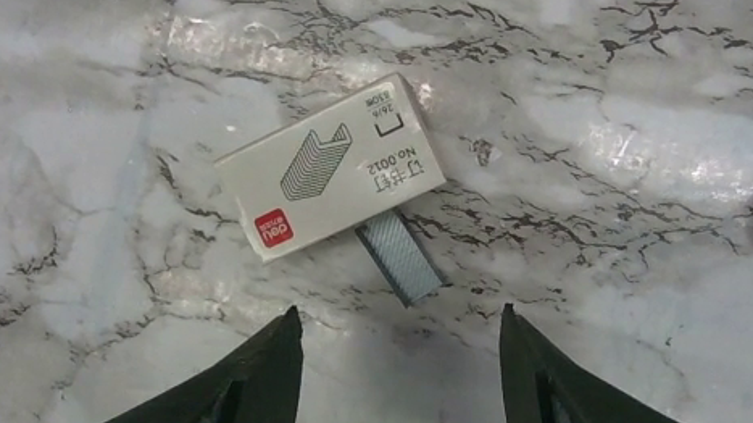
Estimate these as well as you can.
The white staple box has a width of 3 cm.
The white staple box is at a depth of 16 cm.
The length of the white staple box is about 5 cm.
